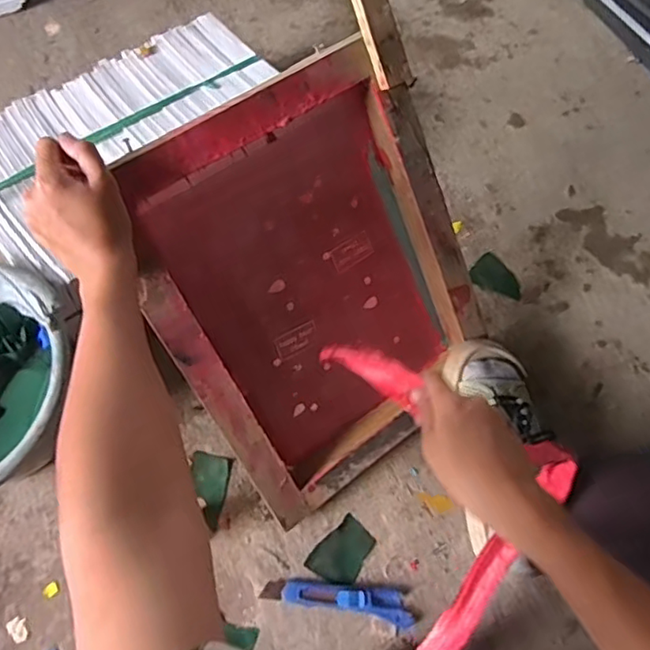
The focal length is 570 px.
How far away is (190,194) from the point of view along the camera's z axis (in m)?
0.495

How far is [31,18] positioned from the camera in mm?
980

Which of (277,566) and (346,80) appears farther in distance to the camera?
(277,566)

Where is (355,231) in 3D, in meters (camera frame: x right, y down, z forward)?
(0.032, -0.102, 0.597)

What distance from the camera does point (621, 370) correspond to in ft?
2.394

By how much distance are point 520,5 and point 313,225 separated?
0.728 metres

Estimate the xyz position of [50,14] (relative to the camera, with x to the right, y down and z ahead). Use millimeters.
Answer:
(-502, -569, 987)

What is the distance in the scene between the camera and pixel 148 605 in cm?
23.9

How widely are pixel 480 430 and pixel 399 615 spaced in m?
0.326

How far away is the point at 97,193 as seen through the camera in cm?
40.8

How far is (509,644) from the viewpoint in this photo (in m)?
0.622

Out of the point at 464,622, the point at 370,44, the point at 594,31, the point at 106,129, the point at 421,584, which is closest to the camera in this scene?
the point at 370,44

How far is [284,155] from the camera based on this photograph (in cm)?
53.0

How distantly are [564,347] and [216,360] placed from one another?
0.455 metres

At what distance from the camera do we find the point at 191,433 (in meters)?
0.695

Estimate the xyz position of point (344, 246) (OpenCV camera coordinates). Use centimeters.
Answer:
(2.0, -8.5, 59.6)

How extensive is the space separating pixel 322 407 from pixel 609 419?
348mm

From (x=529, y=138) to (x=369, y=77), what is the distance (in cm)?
45.1

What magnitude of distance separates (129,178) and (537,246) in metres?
0.561

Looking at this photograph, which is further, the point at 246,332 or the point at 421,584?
the point at 421,584

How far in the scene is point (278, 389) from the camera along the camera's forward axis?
2.028 ft

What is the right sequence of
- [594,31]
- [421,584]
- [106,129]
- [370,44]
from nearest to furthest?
[370,44] < [421,584] < [106,129] < [594,31]

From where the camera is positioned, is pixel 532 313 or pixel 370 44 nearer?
pixel 370 44
